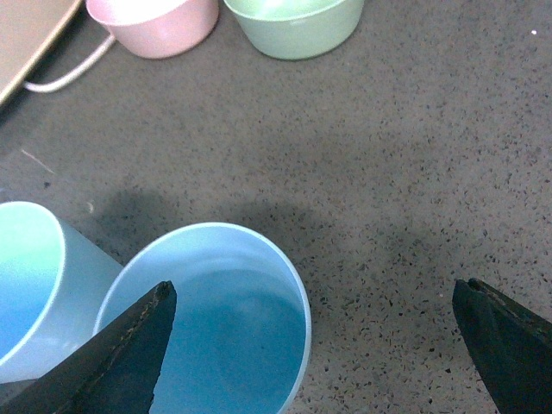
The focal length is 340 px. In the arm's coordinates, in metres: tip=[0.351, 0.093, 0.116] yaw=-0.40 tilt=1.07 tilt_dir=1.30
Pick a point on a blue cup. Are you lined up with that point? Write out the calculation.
Blue cup: at (238, 349)
Going straight down, the gripper lands at: (309, 300)
Gap right in the image ~ -0.051 m
Gap up in the image ~ -0.002 m
Image right, in the arm's axes = (cos(yaw), sin(yaw)) = (cos(-0.40), sin(-0.40)) = (0.921, -0.389)
Image up, in the arm's axes = (-sin(yaw), cos(yaw)) = (0.389, 0.921)
Move = gap right * image right + gap up * image up = -0.051 * (0.921, -0.389) + (-0.002) * (0.389, 0.921) = (-0.048, 0.018) m
Goal = tip + move = (0.351, 0.093) + (-0.048, 0.018) = (0.303, 0.111) m
Length of the move = sqrt((-0.048)**2 + 0.018**2) = 0.051 m
Lined up (within 0.02 m)? 0.051 >= 0.02, so no
